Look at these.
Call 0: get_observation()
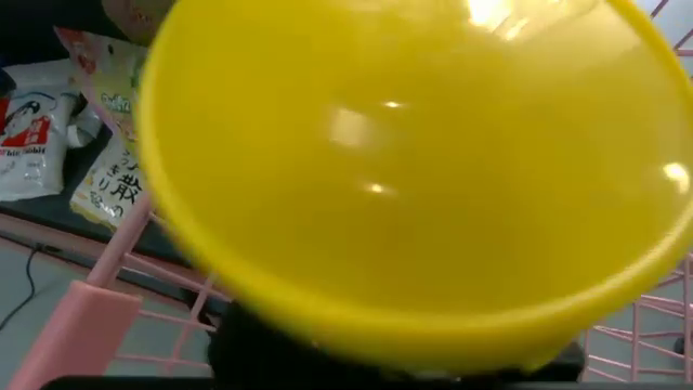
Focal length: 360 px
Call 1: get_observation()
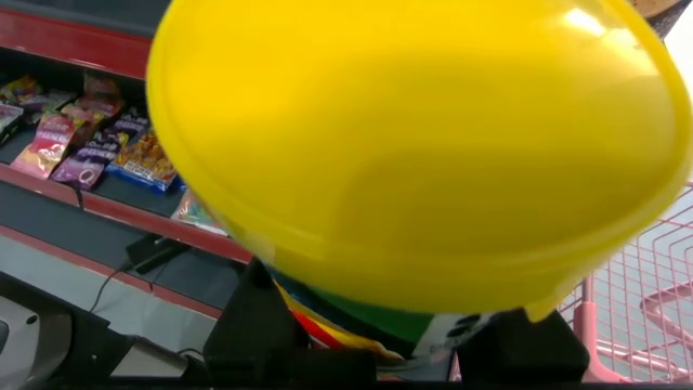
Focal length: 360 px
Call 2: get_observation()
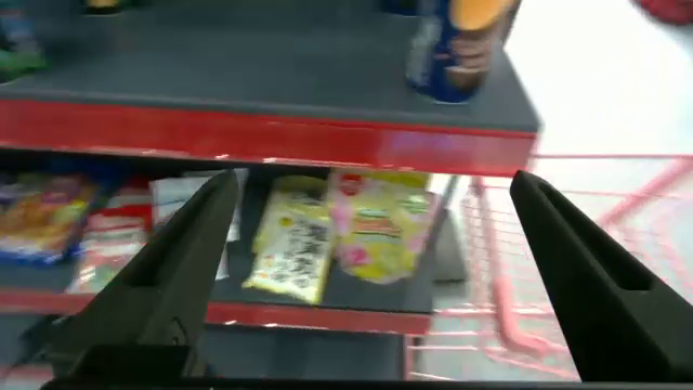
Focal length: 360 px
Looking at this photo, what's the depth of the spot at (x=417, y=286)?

64.8 cm from the camera.

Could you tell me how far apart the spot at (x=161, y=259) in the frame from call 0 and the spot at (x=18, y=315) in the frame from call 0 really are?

That's roughly 97.6 cm.

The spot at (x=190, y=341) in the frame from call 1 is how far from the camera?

Estimated at 101.6 cm.

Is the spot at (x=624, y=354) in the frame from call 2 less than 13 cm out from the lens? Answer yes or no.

Yes

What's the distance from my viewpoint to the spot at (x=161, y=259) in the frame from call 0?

Estimated at 42.0 cm.

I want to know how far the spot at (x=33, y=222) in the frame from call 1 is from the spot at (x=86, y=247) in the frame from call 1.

Best guess: 23.9 cm.

